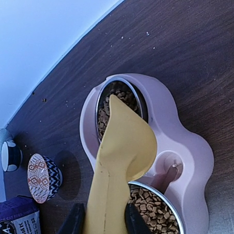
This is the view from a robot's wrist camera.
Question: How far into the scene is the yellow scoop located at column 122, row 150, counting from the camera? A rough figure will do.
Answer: Estimated at 12cm.

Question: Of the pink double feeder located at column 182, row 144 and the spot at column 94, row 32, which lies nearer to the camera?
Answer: The pink double feeder located at column 182, row 144 is in front.

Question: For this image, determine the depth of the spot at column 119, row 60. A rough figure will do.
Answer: About 32cm from the camera.

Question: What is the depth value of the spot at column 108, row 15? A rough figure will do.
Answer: That's 36cm.

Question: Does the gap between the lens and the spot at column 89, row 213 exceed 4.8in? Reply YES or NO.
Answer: NO

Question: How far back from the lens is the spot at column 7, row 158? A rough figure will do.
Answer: Approximately 51cm.

